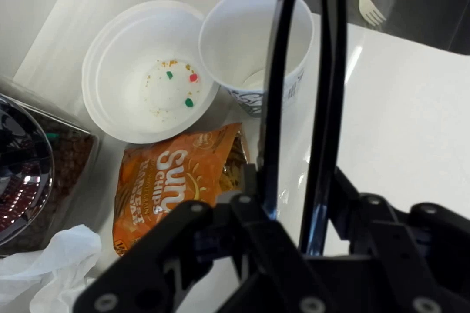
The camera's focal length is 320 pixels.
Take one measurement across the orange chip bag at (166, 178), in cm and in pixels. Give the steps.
Actual size: about 14.7 cm
Opposite edges: (114, 207), (243, 137)
Size in pixels = sqrt((243 - 114)^2 + (207 - 137)^2) = 147 px
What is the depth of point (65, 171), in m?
0.294
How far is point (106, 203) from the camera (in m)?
0.372
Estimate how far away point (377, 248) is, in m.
0.093
